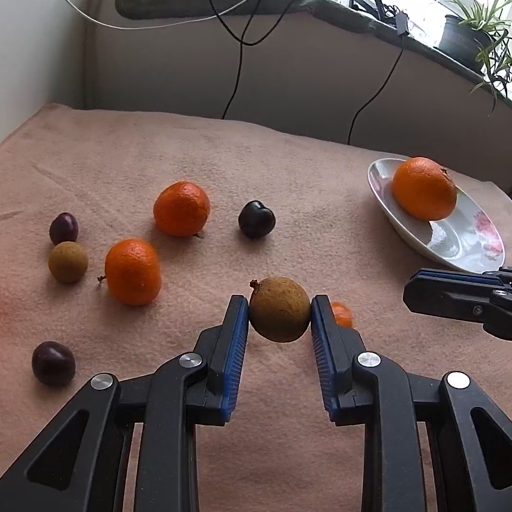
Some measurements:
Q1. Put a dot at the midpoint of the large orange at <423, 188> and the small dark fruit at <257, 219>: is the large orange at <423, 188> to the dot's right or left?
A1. right

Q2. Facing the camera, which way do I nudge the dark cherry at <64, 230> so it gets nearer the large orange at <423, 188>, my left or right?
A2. left

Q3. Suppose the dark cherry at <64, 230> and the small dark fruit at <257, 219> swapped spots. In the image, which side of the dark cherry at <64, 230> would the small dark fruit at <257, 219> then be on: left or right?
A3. left

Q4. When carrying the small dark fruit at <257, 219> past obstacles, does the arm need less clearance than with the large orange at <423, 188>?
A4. yes

